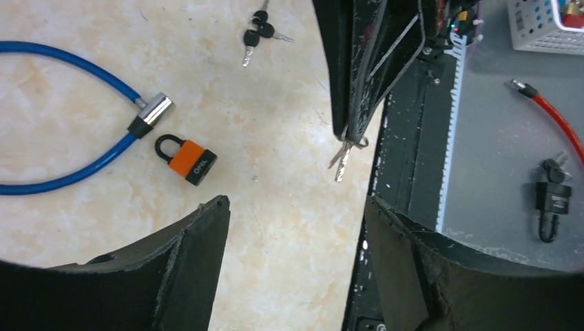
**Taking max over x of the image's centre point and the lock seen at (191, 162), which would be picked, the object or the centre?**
the centre

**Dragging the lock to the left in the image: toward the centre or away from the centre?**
away from the centre

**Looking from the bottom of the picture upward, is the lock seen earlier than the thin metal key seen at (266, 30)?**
yes

